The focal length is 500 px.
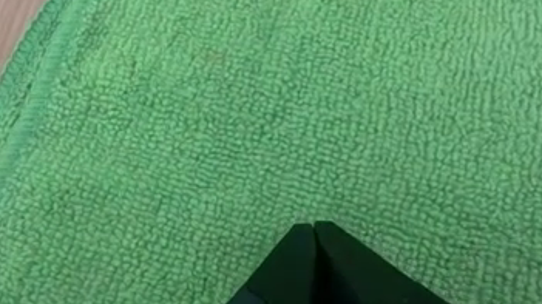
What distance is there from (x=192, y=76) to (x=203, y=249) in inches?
1.74

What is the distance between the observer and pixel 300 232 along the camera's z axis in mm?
99

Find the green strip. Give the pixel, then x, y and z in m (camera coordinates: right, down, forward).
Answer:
(385, 107), at (0.028, -0.011, 0.123)

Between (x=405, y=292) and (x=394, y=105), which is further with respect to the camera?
(x=394, y=105)

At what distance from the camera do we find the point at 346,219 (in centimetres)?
11.5

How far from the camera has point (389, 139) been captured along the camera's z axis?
0.12 metres

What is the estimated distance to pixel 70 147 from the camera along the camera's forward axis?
0.12 m

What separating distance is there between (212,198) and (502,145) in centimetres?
6.9

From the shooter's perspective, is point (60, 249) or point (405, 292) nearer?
point (405, 292)

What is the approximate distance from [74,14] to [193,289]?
0.08 m

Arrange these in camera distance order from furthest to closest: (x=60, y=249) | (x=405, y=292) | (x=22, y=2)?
1. (x=22, y=2)
2. (x=60, y=249)
3. (x=405, y=292)

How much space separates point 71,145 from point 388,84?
0.263 feet

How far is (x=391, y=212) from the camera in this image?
11.5 centimetres

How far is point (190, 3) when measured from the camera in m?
0.14

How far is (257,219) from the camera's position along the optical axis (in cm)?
11.6

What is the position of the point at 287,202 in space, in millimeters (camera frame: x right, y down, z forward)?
(4, 12, 117)

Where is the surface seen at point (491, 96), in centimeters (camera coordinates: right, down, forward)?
(5.3, -1.3, 12.2)

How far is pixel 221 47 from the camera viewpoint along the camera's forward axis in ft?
0.43
